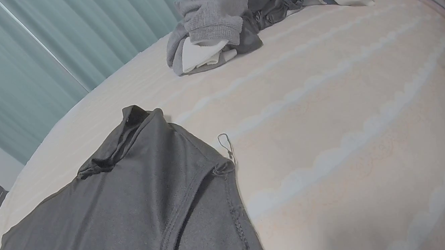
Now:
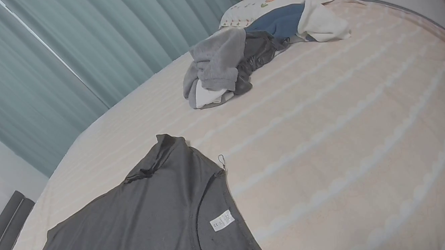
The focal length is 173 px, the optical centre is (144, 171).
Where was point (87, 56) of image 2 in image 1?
[67, 35]
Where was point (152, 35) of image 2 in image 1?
[139, 12]
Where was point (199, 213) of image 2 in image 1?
[181, 247]
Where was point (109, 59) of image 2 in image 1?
[91, 39]
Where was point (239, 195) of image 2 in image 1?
[267, 217]
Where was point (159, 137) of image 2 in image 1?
[125, 111]
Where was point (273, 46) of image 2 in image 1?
[284, 3]
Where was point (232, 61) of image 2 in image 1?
[233, 11]
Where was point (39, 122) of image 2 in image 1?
[17, 109]
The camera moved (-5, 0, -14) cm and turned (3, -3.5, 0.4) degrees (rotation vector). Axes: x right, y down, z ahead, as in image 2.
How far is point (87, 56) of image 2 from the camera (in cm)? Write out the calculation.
In image 1: (67, 35)
Lens distortion: too large to triangulate
Depth ≈ 137.0 cm
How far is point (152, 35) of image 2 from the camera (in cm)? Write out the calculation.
In image 1: (139, 12)
Lens distortion: too large to triangulate
Depth ≈ 125.8 cm
